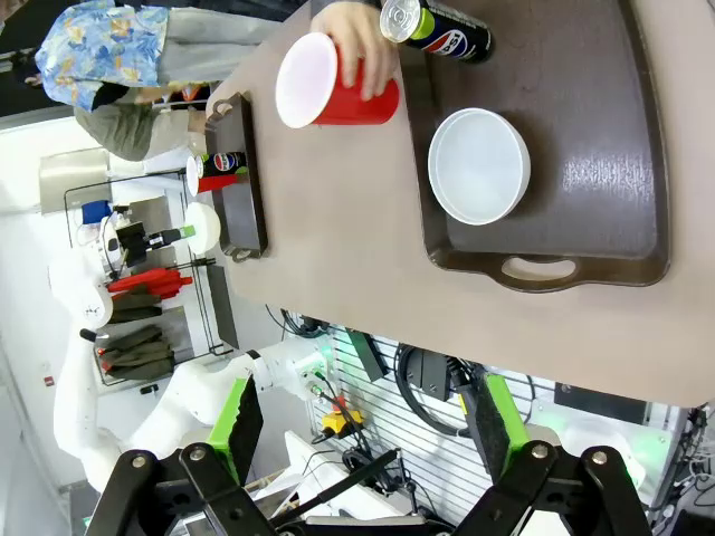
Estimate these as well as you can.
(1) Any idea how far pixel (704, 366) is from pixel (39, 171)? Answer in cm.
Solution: 444.0 centimeters
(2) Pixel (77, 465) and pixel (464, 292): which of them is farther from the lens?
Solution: pixel (77, 465)
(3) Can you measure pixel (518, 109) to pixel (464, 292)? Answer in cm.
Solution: 22.7 centimeters
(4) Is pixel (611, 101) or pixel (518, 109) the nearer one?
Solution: pixel (611, 101)
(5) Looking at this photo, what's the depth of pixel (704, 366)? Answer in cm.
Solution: 26.8 centimeters
